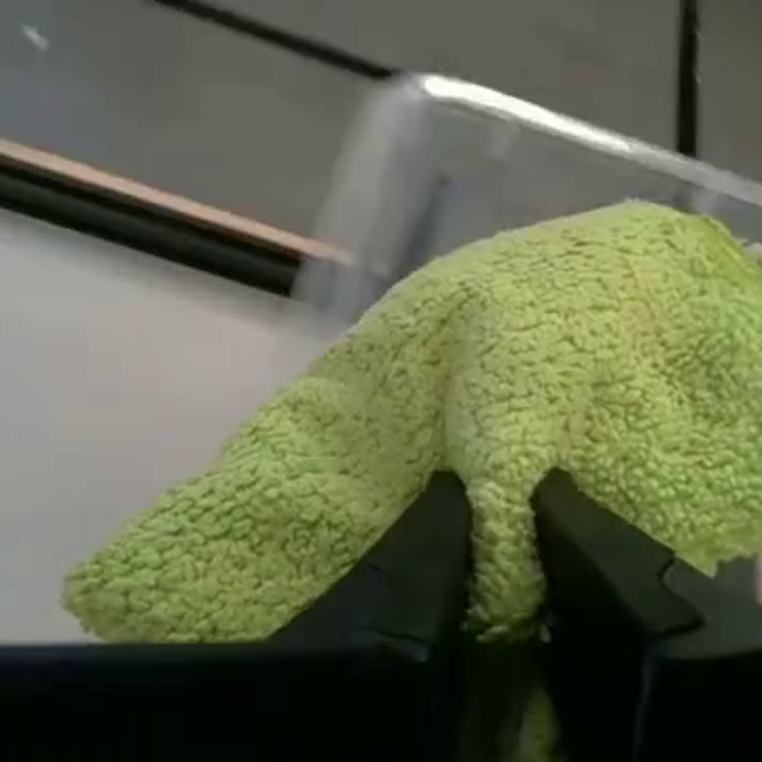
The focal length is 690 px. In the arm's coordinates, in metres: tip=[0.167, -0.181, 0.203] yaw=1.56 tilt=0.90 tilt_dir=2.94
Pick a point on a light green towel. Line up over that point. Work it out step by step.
Light green towel: pixel (595, 403)
Where the gripper would land: (500, 499)
Gap right in the image ≈ 0.013 m
Gap up in the image ≈ 0.014 m
Image right, in the arm's axes = (cos(yaw), sin(yaw)) = (cos(1.56), sin(1.56)) = (0.011, 1.000)
Image up, in the arm's axes = (-sin(yaw), cos(yaw)) = (-1.000, 0.011)
Move = gap right × image right + gap up × image up = 0.013 × (0.011, 1.000) + 0.014 × (-1.000, 0.011) = (-0.014, 0.013) m
New position = tip + move = (0.167, -0.181) + (-0.014, 0.013) = (0.153, -0.168) m
Distance to move = √((-0.014)² + 0.013²) = 0.019 m
Lined up to begin with (within 0.02 m)? 0.019 < 0.02, so yes
